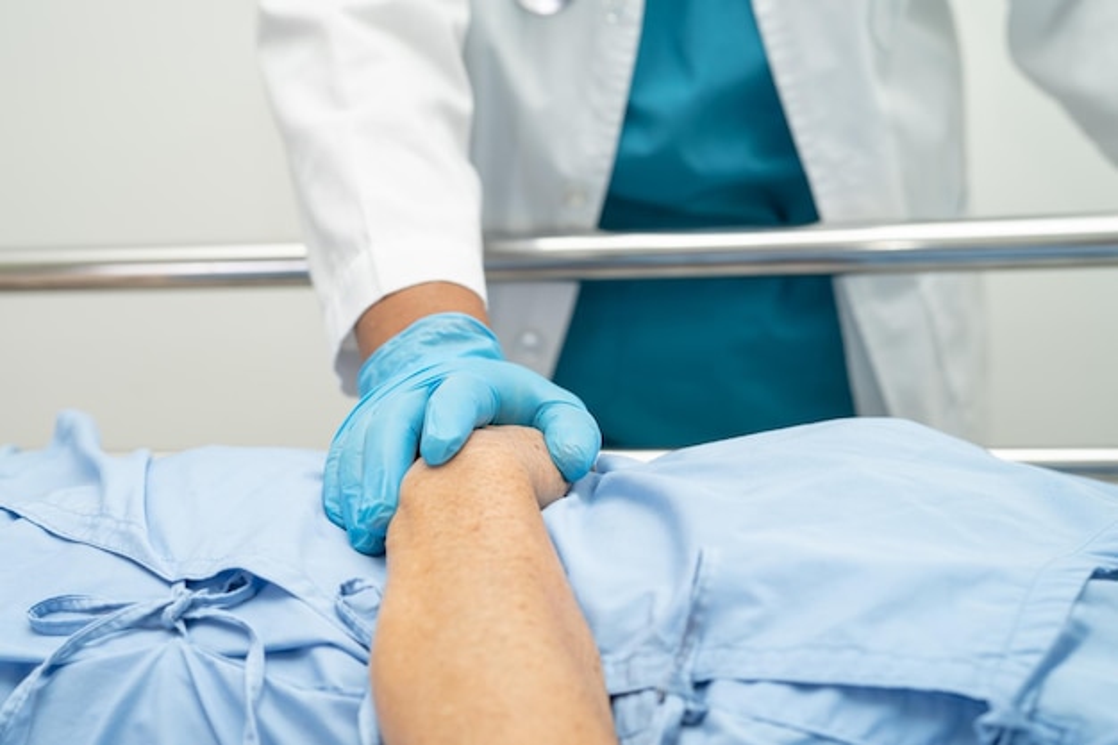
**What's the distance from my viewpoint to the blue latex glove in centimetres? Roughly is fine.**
71

